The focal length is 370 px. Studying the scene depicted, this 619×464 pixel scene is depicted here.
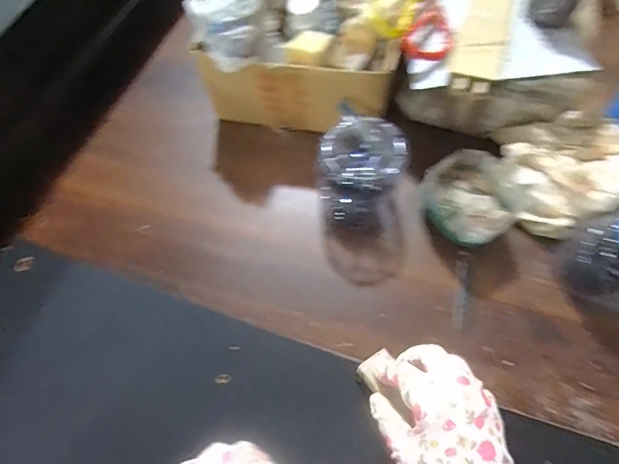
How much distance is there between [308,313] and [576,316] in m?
0.302

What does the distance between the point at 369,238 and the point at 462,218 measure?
0.375 ft

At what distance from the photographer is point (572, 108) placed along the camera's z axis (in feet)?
1.418

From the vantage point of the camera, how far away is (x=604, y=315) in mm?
412

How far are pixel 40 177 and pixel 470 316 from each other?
0.584 m

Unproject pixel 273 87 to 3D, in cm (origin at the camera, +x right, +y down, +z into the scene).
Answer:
(-4.7, -18.6, 48.2)

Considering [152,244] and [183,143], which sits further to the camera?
[183,143]

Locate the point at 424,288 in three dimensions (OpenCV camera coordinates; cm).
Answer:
(13.8, 6.8, 45.0)

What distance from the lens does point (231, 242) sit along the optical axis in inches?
19.36

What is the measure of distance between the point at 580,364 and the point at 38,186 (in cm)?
70.1

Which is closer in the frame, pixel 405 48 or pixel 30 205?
pixel 405 48

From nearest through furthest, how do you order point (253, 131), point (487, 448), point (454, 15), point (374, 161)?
point (487, 448), point (374, 161), point (454, 15), point (253, 131)

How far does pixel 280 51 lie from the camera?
0.456 m

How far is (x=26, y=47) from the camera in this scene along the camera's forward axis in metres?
0.451

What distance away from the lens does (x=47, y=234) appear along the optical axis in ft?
1.543

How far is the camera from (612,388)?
394mm

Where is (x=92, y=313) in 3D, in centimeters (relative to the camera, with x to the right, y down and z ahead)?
(-24.8, 9.3, 42.5)

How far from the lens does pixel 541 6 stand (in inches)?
17.68

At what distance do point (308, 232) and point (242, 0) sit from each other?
0.277 metres

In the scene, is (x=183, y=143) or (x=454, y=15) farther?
(x=183, y=143)

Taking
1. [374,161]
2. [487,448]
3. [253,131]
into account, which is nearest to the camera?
[487,448]

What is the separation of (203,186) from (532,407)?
0.482 meters

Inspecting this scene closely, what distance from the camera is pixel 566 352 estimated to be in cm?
41.0
